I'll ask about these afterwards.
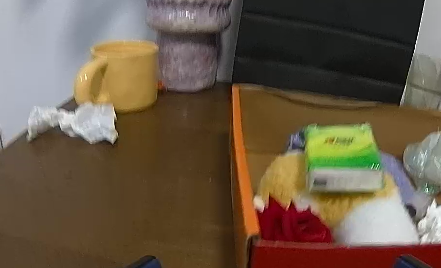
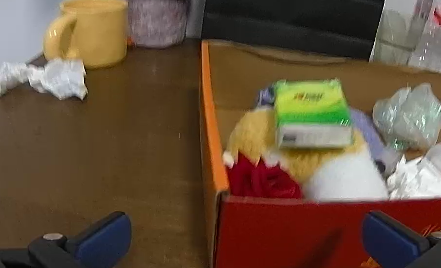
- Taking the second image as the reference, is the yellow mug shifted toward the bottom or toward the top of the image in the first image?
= toward the bottom
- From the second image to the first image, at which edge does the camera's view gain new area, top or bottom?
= top
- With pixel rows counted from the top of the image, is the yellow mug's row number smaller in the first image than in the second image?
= no
